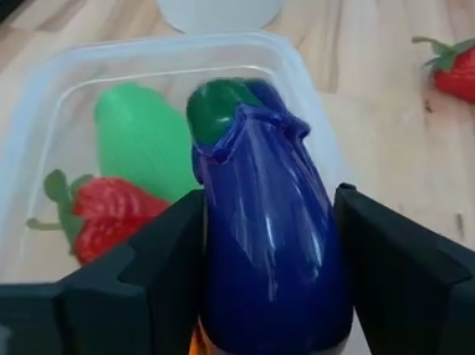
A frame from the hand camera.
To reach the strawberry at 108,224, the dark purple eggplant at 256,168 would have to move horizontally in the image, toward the left.
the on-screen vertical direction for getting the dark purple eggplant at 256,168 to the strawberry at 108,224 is down
